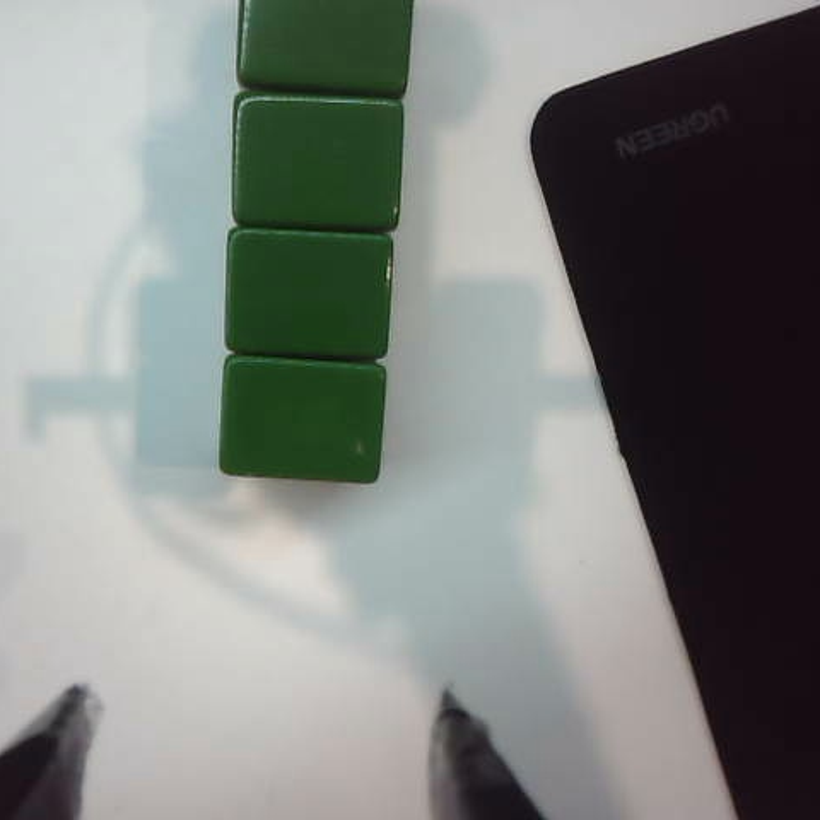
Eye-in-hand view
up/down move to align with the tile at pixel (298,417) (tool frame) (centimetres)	2 down
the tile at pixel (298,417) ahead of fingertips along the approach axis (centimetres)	11
